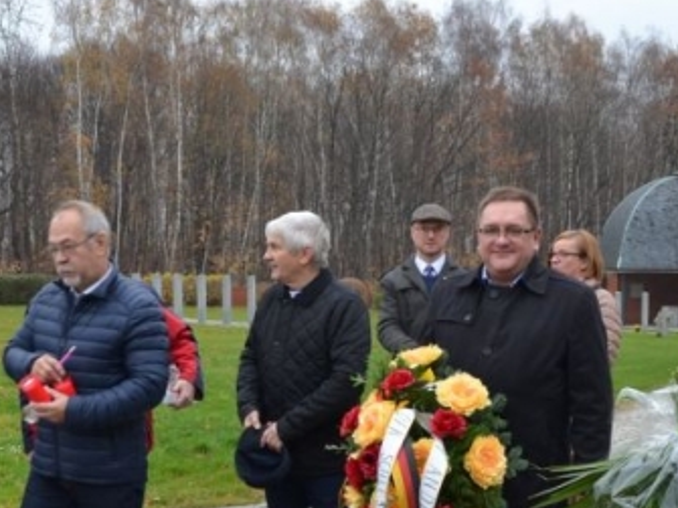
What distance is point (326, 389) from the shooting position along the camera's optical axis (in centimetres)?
566

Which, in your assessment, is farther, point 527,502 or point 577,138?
point 577,138

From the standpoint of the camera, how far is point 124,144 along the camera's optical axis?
56.4 meters

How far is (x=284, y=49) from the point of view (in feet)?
190

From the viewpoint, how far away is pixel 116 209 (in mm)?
55041

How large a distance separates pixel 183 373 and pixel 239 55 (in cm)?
5163

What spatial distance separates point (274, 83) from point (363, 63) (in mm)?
4097

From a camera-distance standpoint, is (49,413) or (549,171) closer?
(49,413)

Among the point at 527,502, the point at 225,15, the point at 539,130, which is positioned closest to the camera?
the point at 527,502

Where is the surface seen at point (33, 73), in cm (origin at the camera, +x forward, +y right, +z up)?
(5771, -1426, 843)

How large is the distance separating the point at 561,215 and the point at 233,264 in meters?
19.7

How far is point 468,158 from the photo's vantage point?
6094 cm

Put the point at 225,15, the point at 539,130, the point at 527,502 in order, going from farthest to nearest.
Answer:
the point at 539,130
the point at 225,15
the point at 527,502

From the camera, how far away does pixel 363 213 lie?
5712 centimetres

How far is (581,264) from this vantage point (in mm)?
7805

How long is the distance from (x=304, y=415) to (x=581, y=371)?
4.45 feet

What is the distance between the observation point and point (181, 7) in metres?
54.2

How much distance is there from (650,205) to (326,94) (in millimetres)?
21219

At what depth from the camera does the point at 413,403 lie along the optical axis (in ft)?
14.6

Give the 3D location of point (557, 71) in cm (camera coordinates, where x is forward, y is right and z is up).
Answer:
(6843, 1133, 947)

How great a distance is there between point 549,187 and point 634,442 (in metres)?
65.5

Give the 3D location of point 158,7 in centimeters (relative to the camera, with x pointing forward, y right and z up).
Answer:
(5363, -773, 1051)
